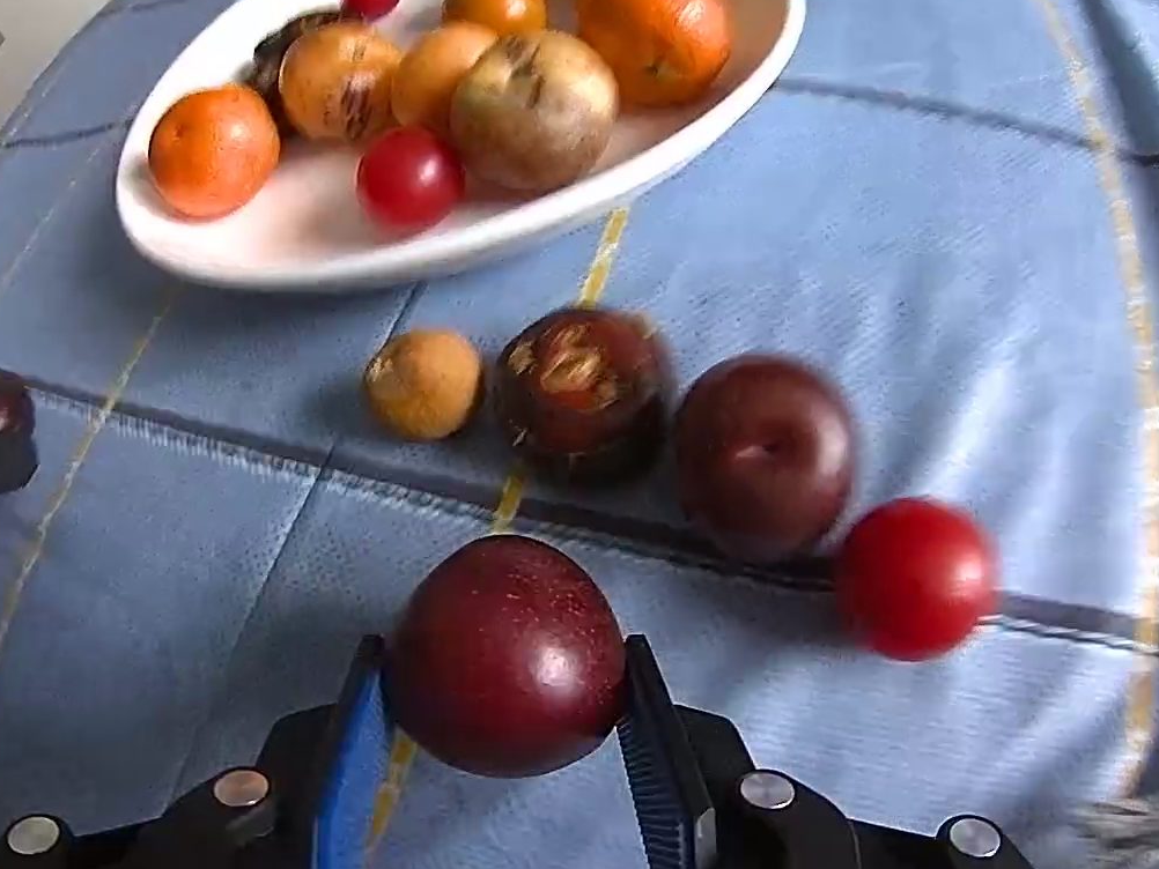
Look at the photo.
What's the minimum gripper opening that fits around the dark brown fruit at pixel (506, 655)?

Best guess: 0.037 meters.

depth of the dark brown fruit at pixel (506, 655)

I'd estimate 0.100 meters.

